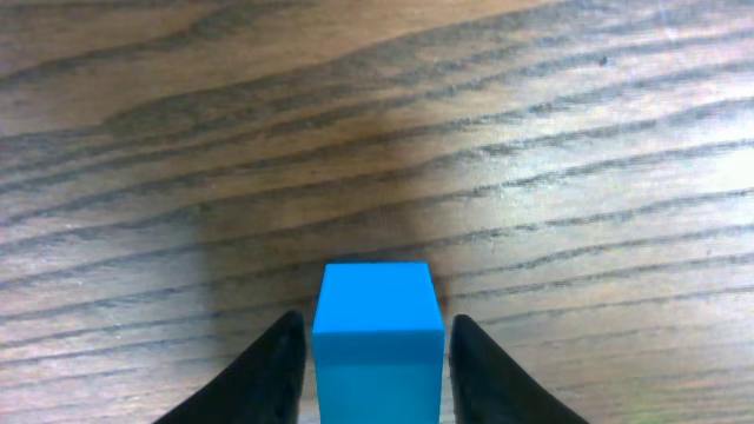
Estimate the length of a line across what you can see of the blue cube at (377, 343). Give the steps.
Physical span ≈ 2.5 cm
Opposite edges: (312, 343), (443, 343)
Span in pixels = 443 − 312 = 131 px
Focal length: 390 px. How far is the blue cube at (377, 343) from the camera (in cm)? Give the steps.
Distance from the camera = focal length × physical span / span in pixels = 390 × 2.5 / 131 = 7.4 cm
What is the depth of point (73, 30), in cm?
7.5
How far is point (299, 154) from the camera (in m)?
0.09
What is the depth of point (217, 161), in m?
0.09
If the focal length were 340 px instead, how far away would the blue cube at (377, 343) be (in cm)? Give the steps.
Distance from the camera = focal length × physical span / span in pixels = 340 × 2.5 / 131 = 6.5 cm
